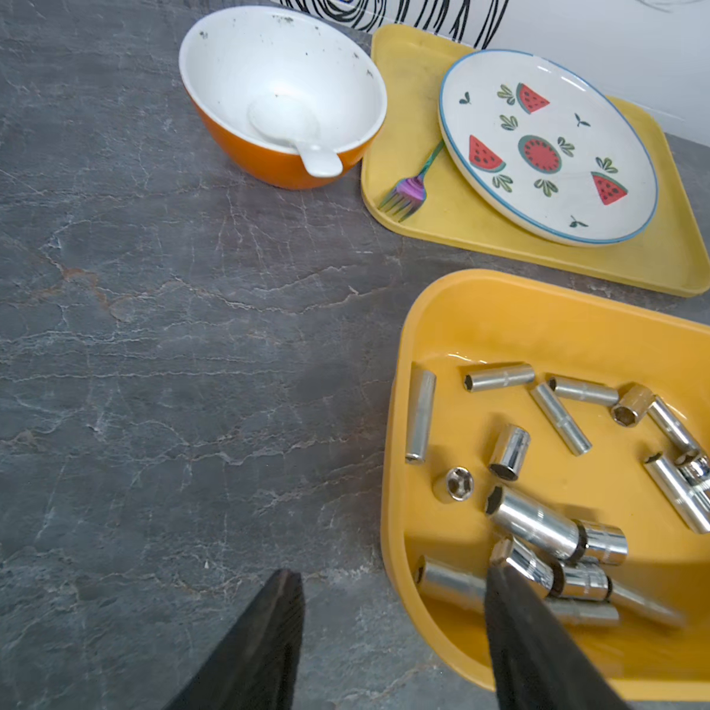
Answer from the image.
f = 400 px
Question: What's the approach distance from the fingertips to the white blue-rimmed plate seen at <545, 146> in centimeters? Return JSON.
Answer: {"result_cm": 33.0}

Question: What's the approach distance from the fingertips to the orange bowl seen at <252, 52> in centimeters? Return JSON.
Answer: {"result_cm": 25.1}

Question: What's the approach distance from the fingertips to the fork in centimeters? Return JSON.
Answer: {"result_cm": 24.2}

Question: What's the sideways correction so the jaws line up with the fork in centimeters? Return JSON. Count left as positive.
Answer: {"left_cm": -1.0}

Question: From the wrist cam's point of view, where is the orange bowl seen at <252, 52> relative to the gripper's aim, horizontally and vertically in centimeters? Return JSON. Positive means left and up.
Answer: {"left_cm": 9.1, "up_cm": 13.8}

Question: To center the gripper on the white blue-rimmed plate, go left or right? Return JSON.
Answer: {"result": "right"}

